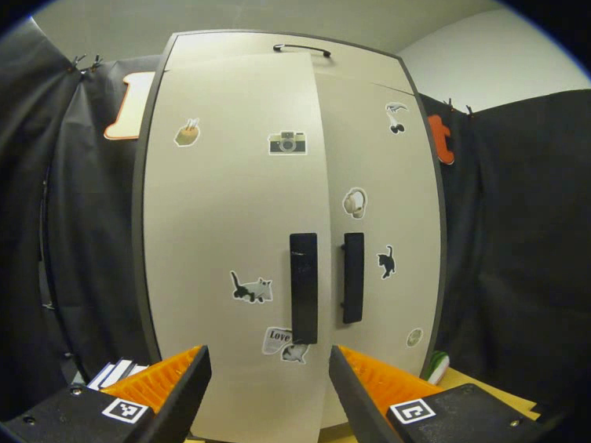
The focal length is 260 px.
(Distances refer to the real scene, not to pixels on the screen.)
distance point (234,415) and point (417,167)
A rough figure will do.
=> 61 cm
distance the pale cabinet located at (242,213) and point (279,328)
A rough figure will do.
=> 19 cm
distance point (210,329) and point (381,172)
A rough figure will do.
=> 40 cm
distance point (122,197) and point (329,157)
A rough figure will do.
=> 57 cm
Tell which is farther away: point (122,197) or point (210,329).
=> point (122,197)
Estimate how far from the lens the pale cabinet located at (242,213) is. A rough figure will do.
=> 32 cm
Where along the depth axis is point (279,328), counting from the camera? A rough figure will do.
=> 32 cm
